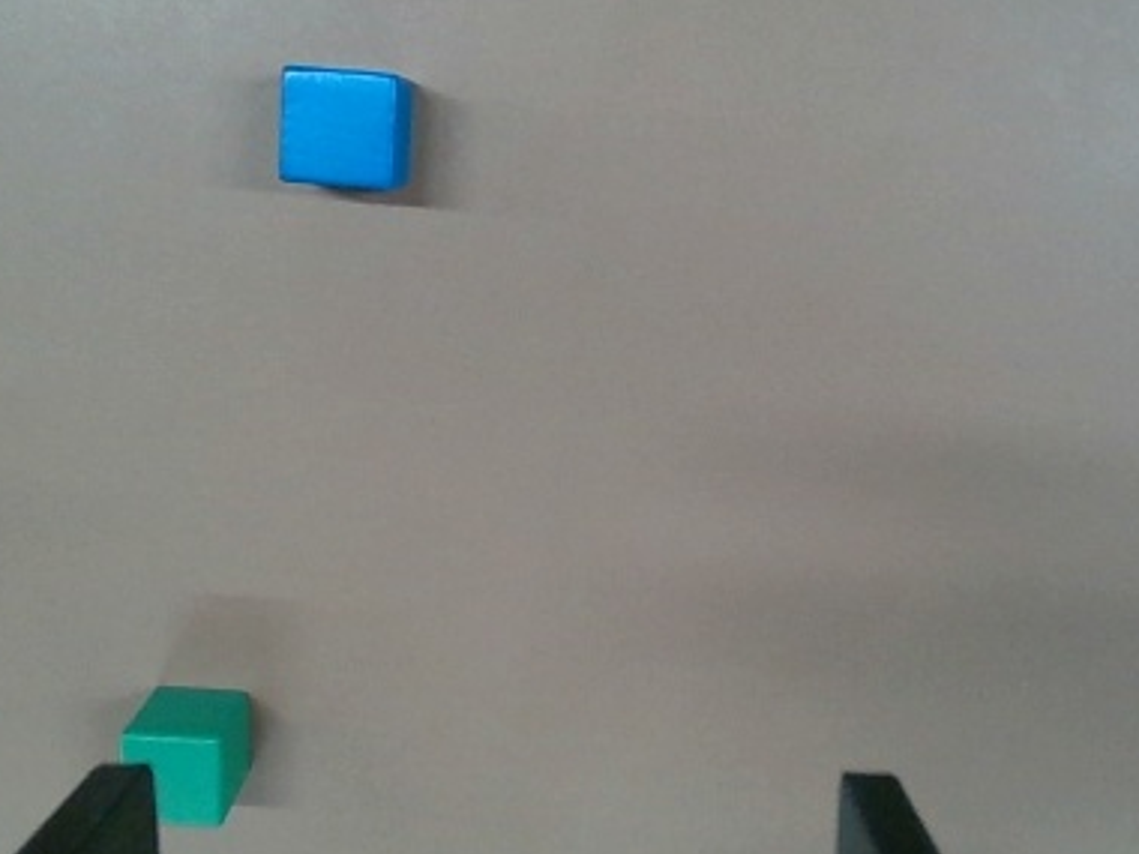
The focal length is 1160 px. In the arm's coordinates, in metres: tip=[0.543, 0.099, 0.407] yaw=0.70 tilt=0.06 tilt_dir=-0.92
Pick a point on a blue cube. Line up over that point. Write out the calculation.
Blue cube: pixel (343, 127)
Going straight down, the gripper lands at: (558, 352)
Offset right in the image ≈ -0.089 m
Offset up in the image ≈ 0.108 m
Image right, in the arm's axes = (cos(yaw), sin(yaw)) = (cos(0.70), sin(0.70)) = (0.765, 0.644)
Image up, in the arm's axes = (-sin(yaw), cos(yaw)) = (-0.644, 0.765)
Move = offset right × image right + offset up × image up = -0.089 × (0.765, 0.644) + 0.108 × (-0.644, 0.765) = (-0.138, 0.025) m
Target = tip + move = (0.543, 0.099) + (-0.138, 0.025) = (0.405, 0.124) m
Distance to move = √((-0.138)² + 0.025²) = 0.140 m
Lined up to begin with (within 0.02 m)? 0.140 ≥ 0.02, so no
